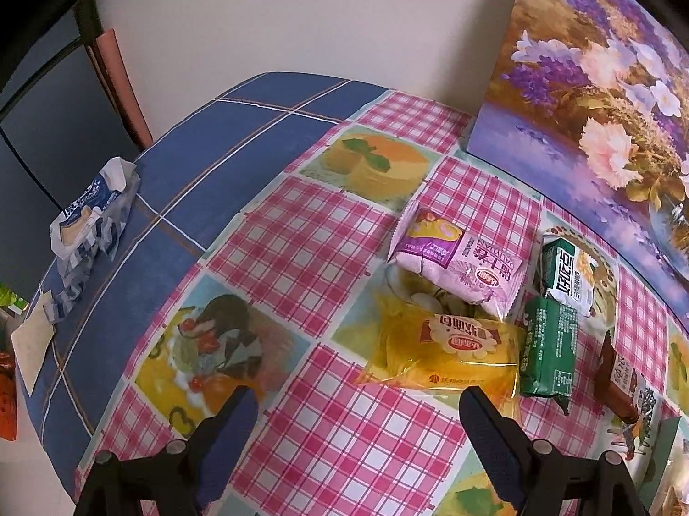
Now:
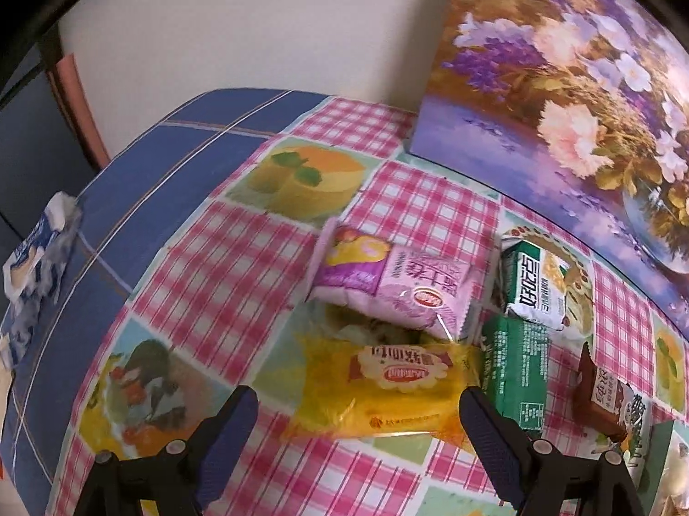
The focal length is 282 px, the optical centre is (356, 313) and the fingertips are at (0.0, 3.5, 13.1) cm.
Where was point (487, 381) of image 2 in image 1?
[528, 349]
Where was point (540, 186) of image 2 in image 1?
[577, 193]
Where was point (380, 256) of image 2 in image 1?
[454, 237]
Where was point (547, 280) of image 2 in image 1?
[579, 274]
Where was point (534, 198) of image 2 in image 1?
[571, 202]
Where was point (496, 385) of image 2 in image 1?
[536, 352]
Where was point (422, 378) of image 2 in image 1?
[476, 349]
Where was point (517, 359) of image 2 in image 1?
[553, 333]
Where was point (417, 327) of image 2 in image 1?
[474, 301]
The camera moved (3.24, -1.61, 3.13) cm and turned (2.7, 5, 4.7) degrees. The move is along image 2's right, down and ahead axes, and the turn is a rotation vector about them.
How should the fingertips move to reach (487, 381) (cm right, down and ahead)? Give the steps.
Same point in image 1: (528, 349)
Lens distortion: too large to triangulate
Depth by eye ~ 15.3 cm
Right of the camera ~ 7.8 cm
Down from the camera ~ 4.1 cm
Offset = (right, down, depth) - fingertips = (7.8, 4.1, 15.3) - (0.0, 3.5, 13.1) = (7.8, 0.6, 2.2) cm
Is that point where the fingertips would close? no
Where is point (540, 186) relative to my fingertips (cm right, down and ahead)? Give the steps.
Same point in image 1: (577, 193)
Lens distortion: too large to triangulate
Depth by eye ~ 22.4 cm
Right of the camera ~ 18.9 cm
Down from the camera ~ -13.1 cm
Offset = (right, down, depth) - fingertips = (18.9, -13.1, 22.4) - (0.0, 3.5, 13.1) = (18.9, -16.6, 9.3) cm
Is that point where the fingertips would close? no
